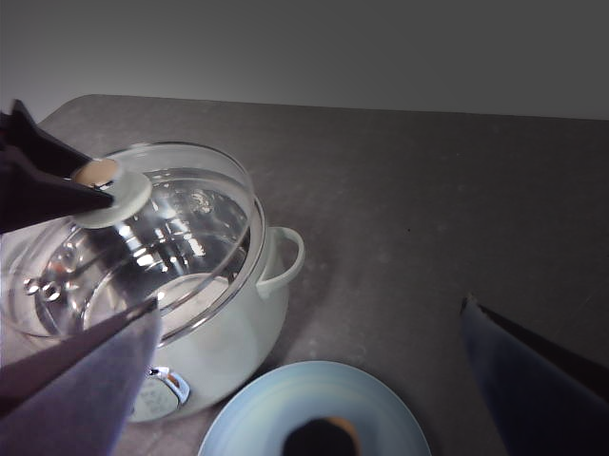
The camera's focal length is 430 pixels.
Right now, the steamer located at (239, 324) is 10 inches from the gripper tips.
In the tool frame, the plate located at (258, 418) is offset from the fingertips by 2 inches to the left, 10 inches down and 8 inches forward.
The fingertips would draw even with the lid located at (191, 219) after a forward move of 14 inches.
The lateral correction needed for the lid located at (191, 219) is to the left.
